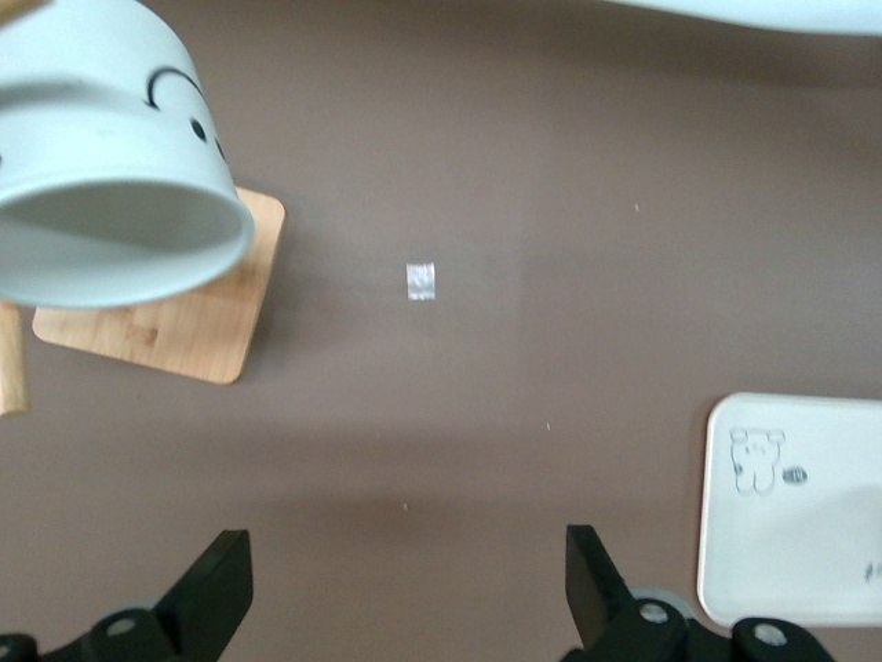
In the camera image, which way does the gripper travel when it goes straight from the cup seen at (110, 181) over to the small pale scrap seen at (421, 280): left or right?
(A) right
(B) left
(A) right

Would the lens need a shorter focus distance for the small pale scrap seen at (421, 280) than for the cup seen at (110, 181)?
(A) yes
(B) no
(B) no

Suppose the cup seen at (110, 181) and the small pale scrap seen at (421, 280) swapped spots. In the image, which side of the cup seen at (110, 181) would the small pale scrap seen at (421, 280) then be on: left or right?
(A) right
(B) left
(B) left

